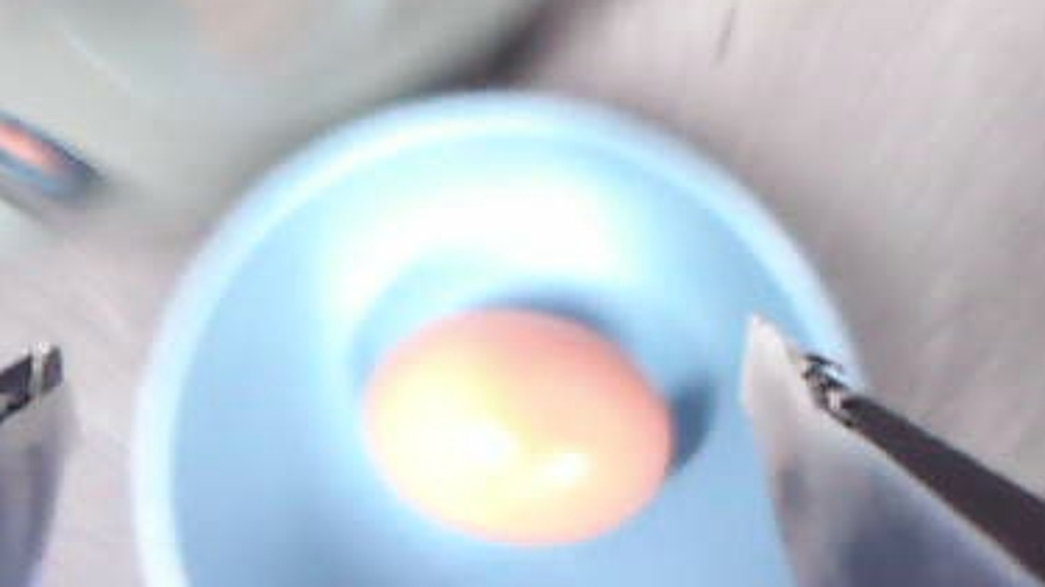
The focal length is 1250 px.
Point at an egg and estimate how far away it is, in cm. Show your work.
Location: (512, 421)
Edge pixels: (362, 427), (671, 427)
Apparent span = 671 - 362 = 309 px
True span: about 5.9 cm
Depth = focal length * true span / apparent span = 1250 * 5.9 / 309 = 23.9 cm
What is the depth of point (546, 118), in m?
0.22
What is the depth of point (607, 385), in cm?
23.0
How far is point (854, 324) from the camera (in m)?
0.26
